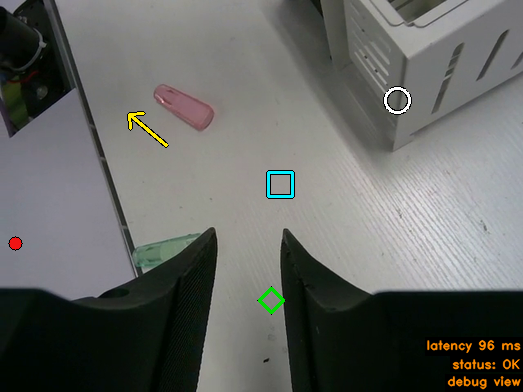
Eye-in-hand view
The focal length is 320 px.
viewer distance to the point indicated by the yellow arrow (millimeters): 388
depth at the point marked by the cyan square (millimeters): 307
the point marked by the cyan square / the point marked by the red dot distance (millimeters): 350
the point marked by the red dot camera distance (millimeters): 400
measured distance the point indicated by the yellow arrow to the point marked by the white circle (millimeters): 305
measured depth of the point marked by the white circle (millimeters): 227
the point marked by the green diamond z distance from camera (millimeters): 285
